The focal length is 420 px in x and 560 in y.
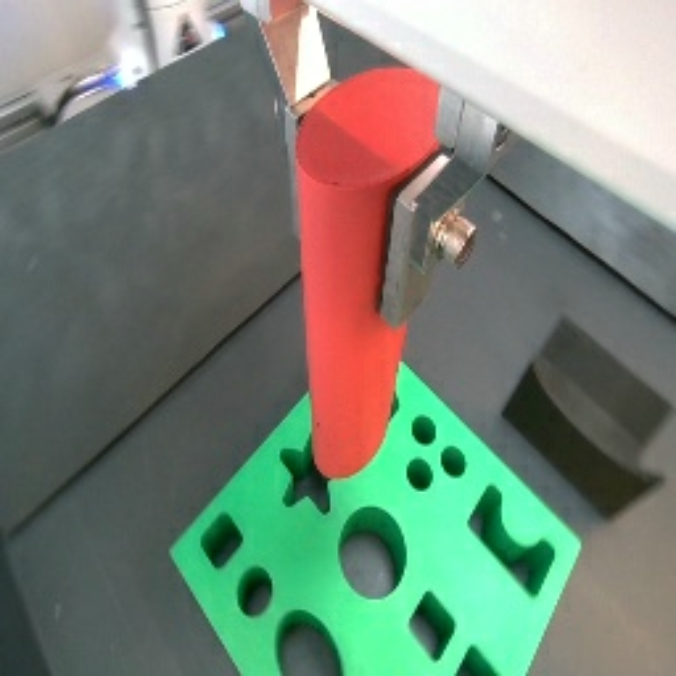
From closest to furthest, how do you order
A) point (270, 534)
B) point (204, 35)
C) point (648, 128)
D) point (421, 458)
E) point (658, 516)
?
point (648, 128), point (270, 534), point (421, 458), point (658, 516), point (204, 35)

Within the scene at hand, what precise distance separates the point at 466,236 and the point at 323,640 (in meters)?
0.299

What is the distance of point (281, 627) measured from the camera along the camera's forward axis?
0.302 metres

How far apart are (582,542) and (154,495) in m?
0.392

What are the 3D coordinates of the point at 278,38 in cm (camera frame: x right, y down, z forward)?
(-1.6, -6.9, 12.5)

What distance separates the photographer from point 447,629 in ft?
1.012

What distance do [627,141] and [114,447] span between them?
1.430 ft

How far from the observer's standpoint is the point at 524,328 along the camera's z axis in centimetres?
47.6

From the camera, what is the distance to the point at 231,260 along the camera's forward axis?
0.448m

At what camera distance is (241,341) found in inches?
18.04

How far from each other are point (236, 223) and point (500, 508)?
1.087 feet

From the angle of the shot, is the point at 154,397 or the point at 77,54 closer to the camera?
the point at 154,397

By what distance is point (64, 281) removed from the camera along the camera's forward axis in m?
0.365

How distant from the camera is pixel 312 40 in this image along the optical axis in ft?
0.437

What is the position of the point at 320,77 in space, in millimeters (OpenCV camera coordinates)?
(-3, -67, 141)

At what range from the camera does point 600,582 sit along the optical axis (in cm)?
35.5

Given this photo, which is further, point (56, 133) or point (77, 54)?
point (77, 54)

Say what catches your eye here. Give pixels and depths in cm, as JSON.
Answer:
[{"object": "green block", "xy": [503, 595], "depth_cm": 30.3}, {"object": "smooth red-orange peg", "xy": [352, 291], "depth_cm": 14.1}]
